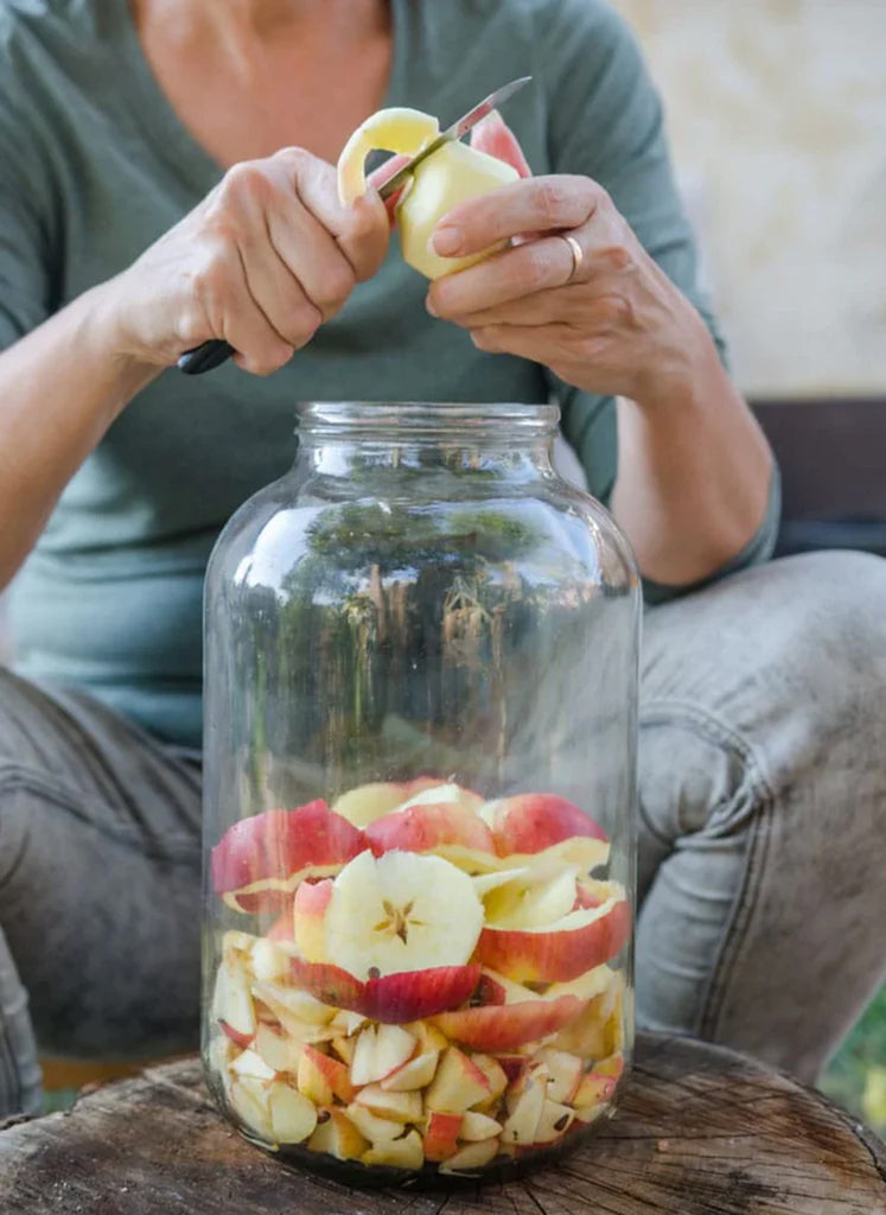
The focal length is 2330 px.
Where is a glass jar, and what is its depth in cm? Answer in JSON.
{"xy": [422, 799], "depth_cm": 87.0}
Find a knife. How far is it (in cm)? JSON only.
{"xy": [386, 191], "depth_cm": 91.1}
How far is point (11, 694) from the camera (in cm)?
112.1
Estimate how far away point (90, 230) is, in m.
1.167
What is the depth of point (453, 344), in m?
1.212
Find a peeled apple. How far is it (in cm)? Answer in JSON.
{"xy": [426, 184], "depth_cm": 89.8}
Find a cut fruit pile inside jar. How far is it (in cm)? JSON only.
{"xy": [421, 977], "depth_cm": 83.6}
